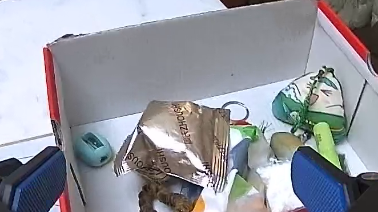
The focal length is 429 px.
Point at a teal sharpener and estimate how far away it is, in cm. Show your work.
Pixel: (95, 148)
Opposite edges: (79, 136), (106, 163)
Size in pixels = sqrt((106 - 79)^2 + (163 - 136)^2) = 38 px
Physical size ≈ 3.7 cm
Depth = focal length * physical size / size in pixels = 429 * 3.7 / 38 = 41.8 cm
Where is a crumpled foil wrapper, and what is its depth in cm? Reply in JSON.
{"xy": [177, 138], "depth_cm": 33.8}
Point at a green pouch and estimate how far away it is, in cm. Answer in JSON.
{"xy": [308, 104], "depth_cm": 39.0}
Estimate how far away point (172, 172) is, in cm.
33.3
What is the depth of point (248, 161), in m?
0.35
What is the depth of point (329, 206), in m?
0.10
